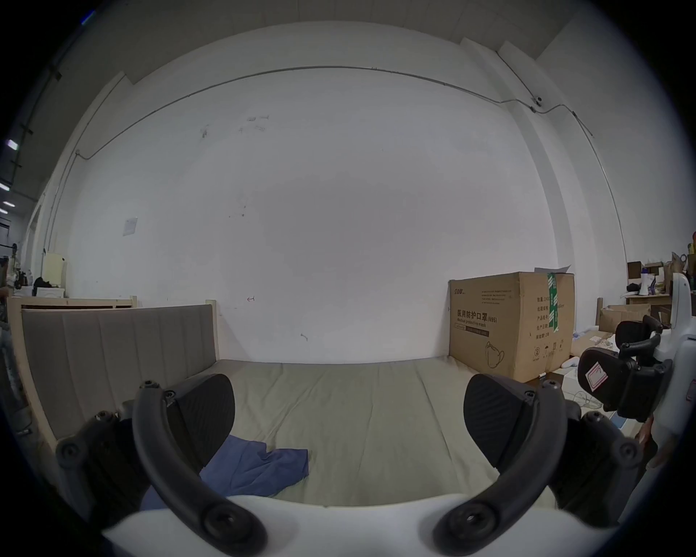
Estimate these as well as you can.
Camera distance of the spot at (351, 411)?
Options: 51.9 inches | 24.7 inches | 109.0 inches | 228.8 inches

24.7 inches

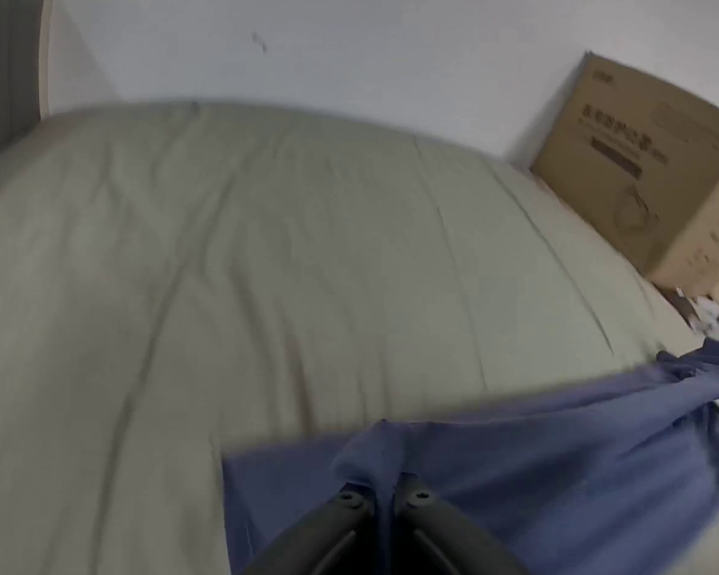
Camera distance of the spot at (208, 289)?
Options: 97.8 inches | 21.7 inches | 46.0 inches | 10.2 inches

10.2 inches

